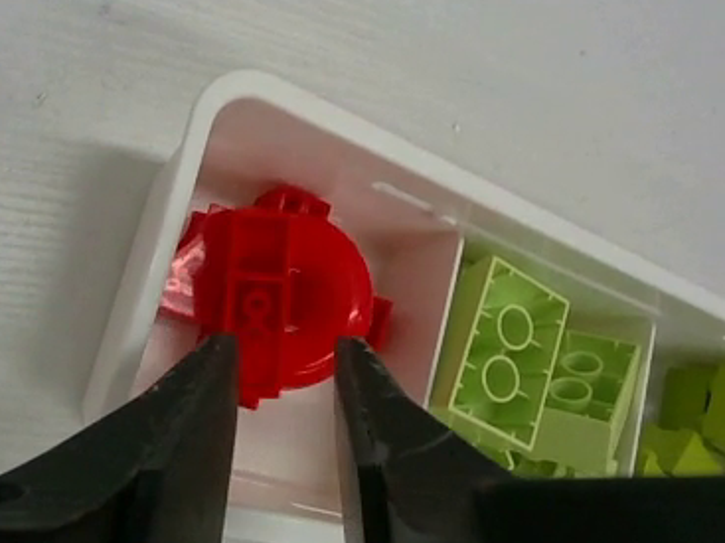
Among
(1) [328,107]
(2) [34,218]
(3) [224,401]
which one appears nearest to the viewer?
(3) [224,401]

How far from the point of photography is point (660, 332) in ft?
0.917

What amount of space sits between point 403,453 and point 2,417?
145mm

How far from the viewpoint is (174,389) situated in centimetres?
11.1

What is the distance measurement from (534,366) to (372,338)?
4.8cm

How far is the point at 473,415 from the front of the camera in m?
0.213

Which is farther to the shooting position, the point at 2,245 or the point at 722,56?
the point at 722,56

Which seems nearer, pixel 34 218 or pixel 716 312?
pixel 34 218

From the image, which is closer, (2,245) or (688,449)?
(2,245)

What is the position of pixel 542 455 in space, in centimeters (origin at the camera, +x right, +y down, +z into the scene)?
(5.5, 5.7, 24.2)

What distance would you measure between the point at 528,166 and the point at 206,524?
0.217 m

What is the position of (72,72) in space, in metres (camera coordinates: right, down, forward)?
(-0.080, -0.055, 0.210)

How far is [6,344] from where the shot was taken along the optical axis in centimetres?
19.7

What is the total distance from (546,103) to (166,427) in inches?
9.64

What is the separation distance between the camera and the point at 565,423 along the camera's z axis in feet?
0.759

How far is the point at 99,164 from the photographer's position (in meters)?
0.212

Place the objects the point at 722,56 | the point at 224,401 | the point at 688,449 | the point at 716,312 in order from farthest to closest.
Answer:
the point at 722,56, the point at 688,449, the point at 716,312, the point at 224,401

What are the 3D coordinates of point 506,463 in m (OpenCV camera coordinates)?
(0.045, 0.060, 0.242)

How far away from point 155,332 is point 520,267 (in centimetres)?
10.9

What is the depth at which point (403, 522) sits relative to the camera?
62 mm

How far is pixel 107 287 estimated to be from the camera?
21.1 centimetres

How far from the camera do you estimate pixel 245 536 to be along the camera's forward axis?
0.531 feet

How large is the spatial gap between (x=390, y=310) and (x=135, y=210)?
0.260 ft
